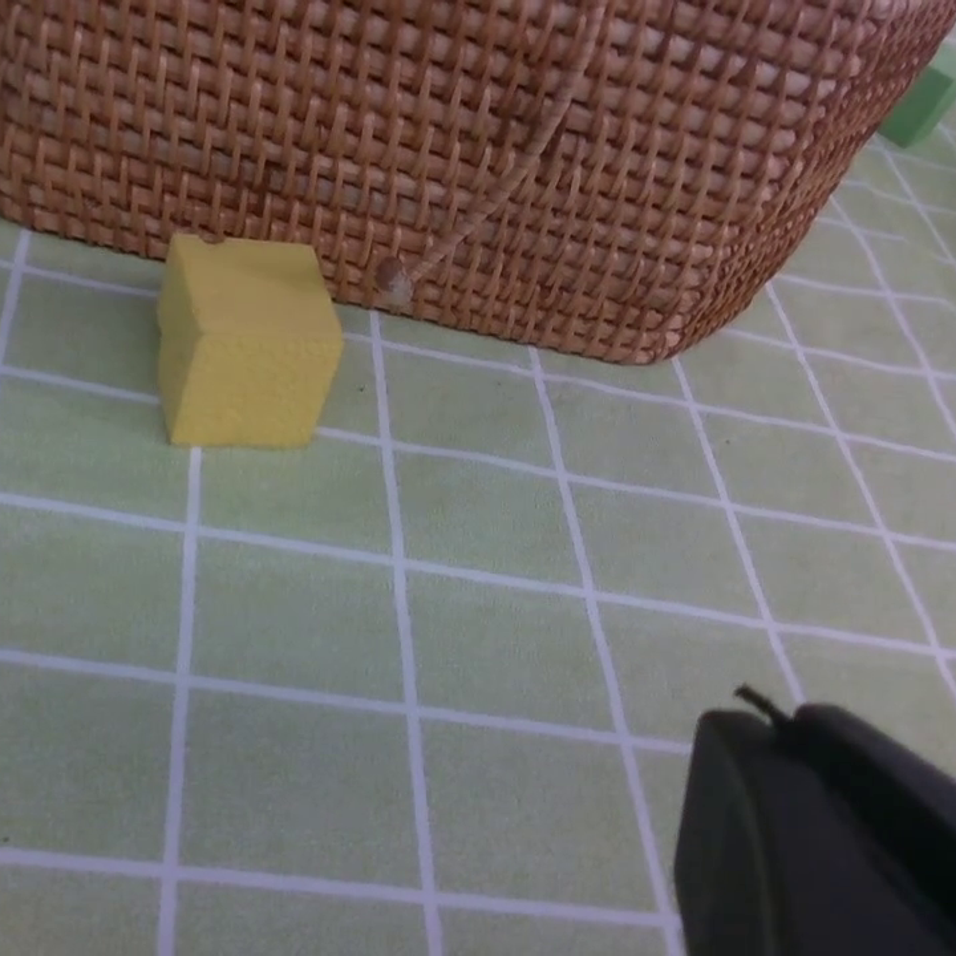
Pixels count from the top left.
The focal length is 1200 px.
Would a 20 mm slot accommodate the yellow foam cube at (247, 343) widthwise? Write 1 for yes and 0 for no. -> 0
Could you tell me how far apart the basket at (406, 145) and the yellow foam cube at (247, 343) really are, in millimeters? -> 72 mm.
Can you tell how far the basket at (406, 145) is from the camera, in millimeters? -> 289 mm.
